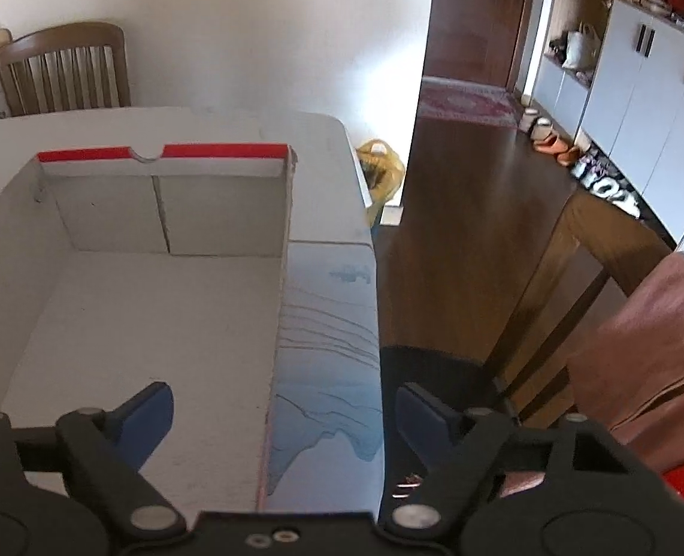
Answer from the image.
What's the 3D distance the point at (283, 161) to the point at (121, 82), in centimetres? Leave out the unit.
108.2
Tell me how far into the scene the point at (75, 446) sits, measured from the camera. [centimetres] Leave out the unit.
6.9
Any idea how far the point at (154, 202) is from the point at (561, 70), in centimetres? Leave out the unit.
275.2
Who's farther from the camera here, the point at (121, 82) or the point at (295, 314)?
point at (121, 82)
